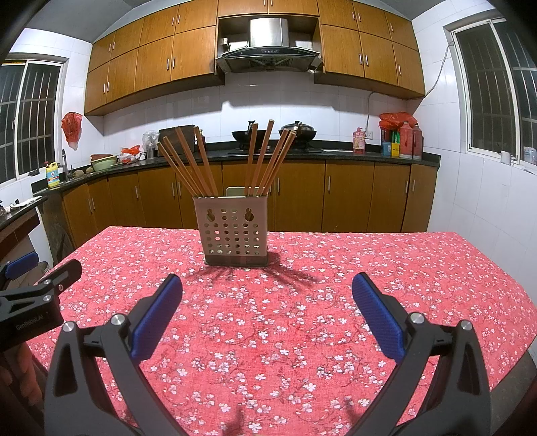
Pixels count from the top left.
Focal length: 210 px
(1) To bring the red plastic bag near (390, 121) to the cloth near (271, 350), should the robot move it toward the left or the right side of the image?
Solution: Left.
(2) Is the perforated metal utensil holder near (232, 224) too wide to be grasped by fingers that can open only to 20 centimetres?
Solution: No.
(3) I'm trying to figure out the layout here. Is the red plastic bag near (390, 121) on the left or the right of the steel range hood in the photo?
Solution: Right.
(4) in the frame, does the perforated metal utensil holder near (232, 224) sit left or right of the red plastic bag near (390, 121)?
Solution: Left.
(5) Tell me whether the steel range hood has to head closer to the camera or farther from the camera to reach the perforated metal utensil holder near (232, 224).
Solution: Closer.
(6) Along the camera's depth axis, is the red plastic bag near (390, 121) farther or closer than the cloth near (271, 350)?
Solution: Farther.
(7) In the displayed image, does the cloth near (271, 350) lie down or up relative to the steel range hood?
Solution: Down.
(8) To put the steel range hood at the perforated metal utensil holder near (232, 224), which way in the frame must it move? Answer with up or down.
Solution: Down.
